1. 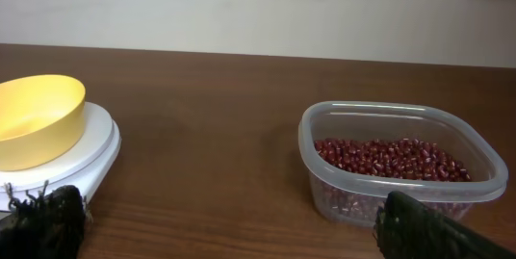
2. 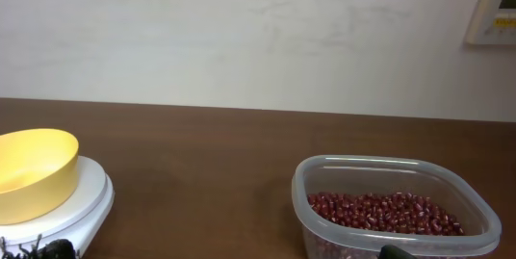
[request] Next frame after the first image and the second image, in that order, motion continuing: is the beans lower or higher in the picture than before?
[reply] lower
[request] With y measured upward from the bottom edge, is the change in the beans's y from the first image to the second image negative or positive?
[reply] negative
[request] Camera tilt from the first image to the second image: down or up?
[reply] up
